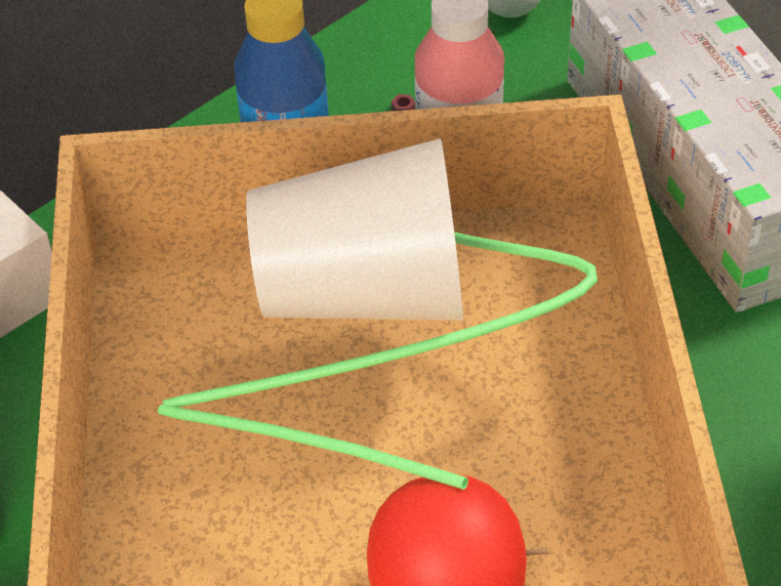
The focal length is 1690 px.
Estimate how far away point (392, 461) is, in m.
0.752
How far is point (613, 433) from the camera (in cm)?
84.6
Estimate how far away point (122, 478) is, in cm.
83.6
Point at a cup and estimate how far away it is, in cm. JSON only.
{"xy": [358, 240], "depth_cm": 78.2}
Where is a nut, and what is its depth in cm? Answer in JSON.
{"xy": [402, 102], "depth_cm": 101.6}
